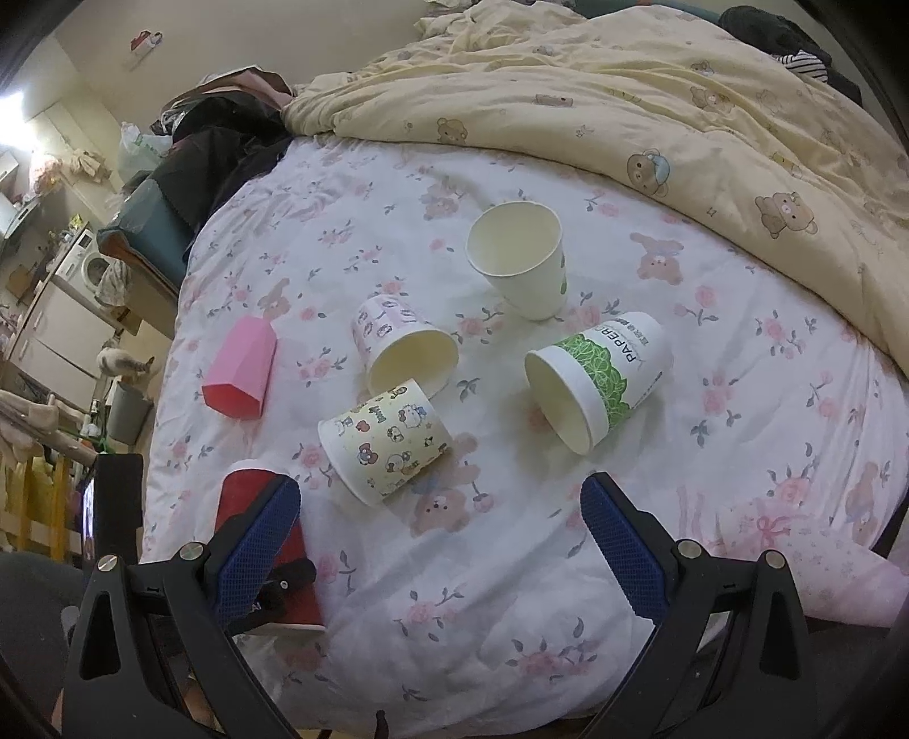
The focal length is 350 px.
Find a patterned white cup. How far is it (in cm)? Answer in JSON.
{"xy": [399, 345], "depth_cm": 23.1}
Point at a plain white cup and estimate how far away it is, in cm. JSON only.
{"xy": [512, 247], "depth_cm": 25.0}
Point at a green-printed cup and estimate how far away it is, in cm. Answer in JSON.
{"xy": [591, 378], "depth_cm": 17.6}
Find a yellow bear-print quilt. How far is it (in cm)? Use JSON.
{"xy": [490, 93], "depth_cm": 37.3}
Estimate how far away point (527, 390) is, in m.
0.255
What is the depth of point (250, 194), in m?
0.588
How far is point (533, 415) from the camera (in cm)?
24.4
